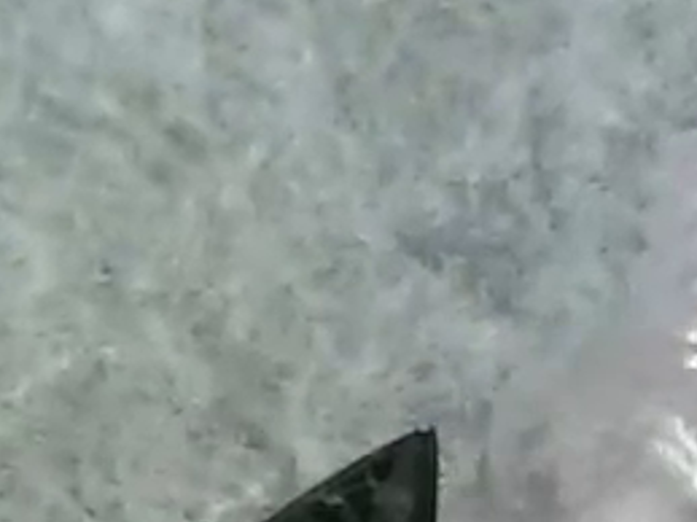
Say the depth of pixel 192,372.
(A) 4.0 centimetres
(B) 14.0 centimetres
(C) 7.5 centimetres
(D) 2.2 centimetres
(B) 14.0 centimetres
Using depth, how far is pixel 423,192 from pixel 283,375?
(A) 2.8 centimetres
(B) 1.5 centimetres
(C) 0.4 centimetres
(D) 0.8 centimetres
(A) 2.8 centimetres
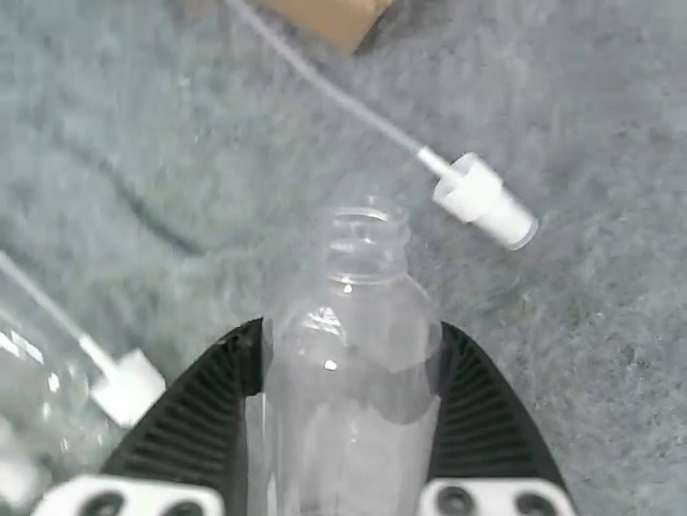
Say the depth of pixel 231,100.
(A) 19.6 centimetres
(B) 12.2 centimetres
(A) 19.6 centimetres
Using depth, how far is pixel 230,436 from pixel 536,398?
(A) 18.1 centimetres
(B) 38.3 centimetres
(A) 18.1 centimetres
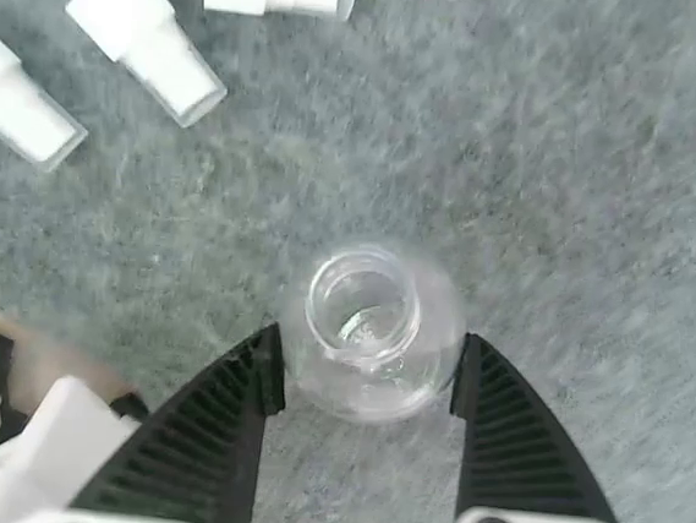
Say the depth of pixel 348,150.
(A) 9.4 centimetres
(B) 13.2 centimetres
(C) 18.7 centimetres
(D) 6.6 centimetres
(C) 18.7 centimetres
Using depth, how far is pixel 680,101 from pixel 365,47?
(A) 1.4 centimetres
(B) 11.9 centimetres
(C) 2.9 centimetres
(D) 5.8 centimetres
(B) 11.9 centimetres
